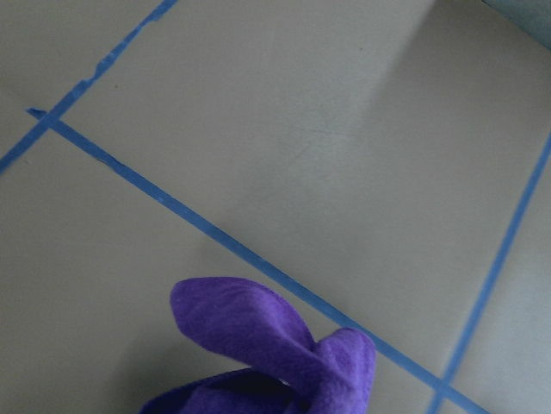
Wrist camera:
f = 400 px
<question>farther from camera: the point at (487, 368) or the point at (517, 73)?</question>
<answer>the point at (517, 73)</answer>
<question>What distance is the point at (32, 59) from the camera at?</question>
<answer>about 0.335 m</answer>
<question>What's the camera depth reading for the point at (207, 256)?</question>
<answer>about 0.324 m</answer>
<question>Need the farther of the point at (473, 47) and the point at (463, 251) from the camera.</question>
<answer>the point at (473, 47)</answer>
<question>Find the distance between the point at (338, 20) and the camera.</question>
<answer>about 0.412 m</answer>
